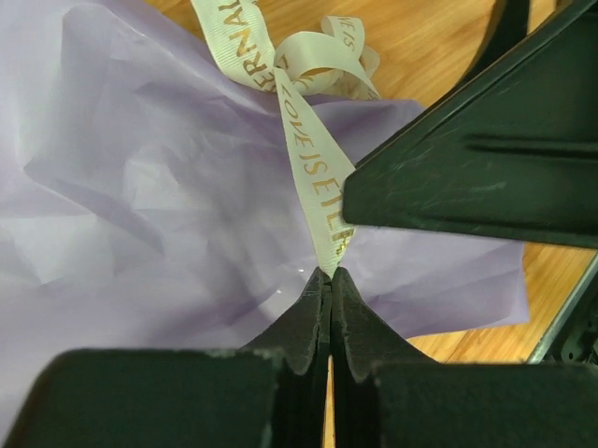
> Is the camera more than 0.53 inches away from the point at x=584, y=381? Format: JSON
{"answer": true}
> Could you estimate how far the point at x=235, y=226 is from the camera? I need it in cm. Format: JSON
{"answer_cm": 21.9}
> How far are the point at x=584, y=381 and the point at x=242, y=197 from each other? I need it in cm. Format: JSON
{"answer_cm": 19.9}
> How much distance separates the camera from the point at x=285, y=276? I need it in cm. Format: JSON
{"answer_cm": 22.6}
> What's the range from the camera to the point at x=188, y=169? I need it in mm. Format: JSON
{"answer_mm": 214}
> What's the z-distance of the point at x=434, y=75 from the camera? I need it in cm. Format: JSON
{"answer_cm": 31.0}
